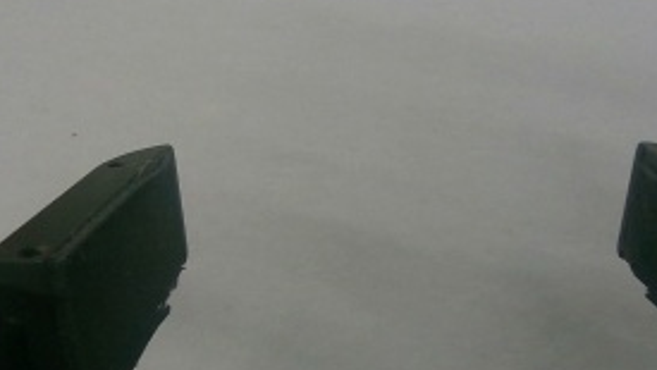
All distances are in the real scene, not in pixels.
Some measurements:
direct distance point (536, 299)–point (328, 321) ... 5cm
front-most of point (65, 280), point (5, 10) ... Point (65, 280)
distance from camera to point (3, 58) ... 17cm
depth at point (536, 299) ... 12cm
depth reading for point (488, 266) ... 12cm
depth to point (328, 321) ... 12cm
point (197, 77) depth value ... 16cm
direct distance point (488, 266)–point (3, 58) ... 16cm
